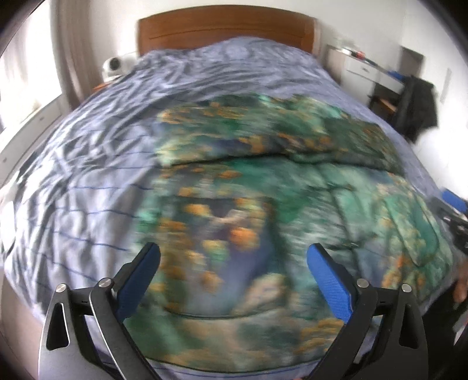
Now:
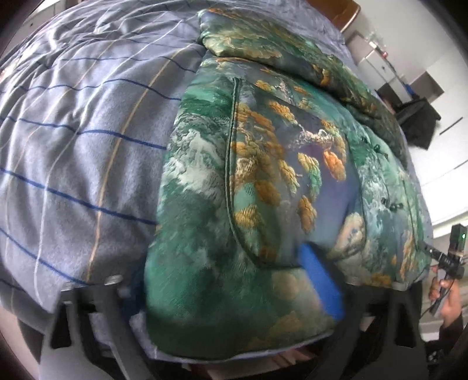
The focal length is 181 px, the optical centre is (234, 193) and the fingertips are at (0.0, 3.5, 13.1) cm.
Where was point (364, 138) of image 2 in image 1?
[307, 185]
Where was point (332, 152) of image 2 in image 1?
[241, 227]
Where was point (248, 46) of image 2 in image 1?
[184, 152]
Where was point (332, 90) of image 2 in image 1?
[267, 152]
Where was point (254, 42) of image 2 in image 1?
[188, 145]
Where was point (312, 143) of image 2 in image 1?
[219, 226]
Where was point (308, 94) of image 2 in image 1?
[235, 174]
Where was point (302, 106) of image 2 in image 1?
[219, 194]
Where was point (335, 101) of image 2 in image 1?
[273, 161]
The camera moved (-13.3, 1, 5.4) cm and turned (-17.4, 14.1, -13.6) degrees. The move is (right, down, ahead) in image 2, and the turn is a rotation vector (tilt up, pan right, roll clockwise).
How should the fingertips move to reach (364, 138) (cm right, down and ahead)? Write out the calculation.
Same point in image 1: (307, 185)
Lens distortion: too large to triangulate
Estimated depth ≈ 19.9 cm
Right of the camera ≈ 18.5 cm
Down from the camera ≈ -7.9 cm
Offset = (right, down, depth) - fingertips = (18.5, -7.9, 19.9) - (0.0, 3.5, 13.1) = (18.5, -11.4, 6.8) cm
Between the fingers? no
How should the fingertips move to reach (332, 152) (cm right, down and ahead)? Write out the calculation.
Same point in image 1: (241, 227)
Lens distortion: too large to triangulate
Estimated depth ≈ 14.4 cm
Right of the camera ≈ 8.9 cm
Down from the camera ≈ -3.7 cm
Offset = (right, down, depth) - fingertips = (8.9, -3.7, 14.4) - (0.0, 3.5, 13.1) = (8.9, -7.2, 1.3) cm
Between the fingers? no
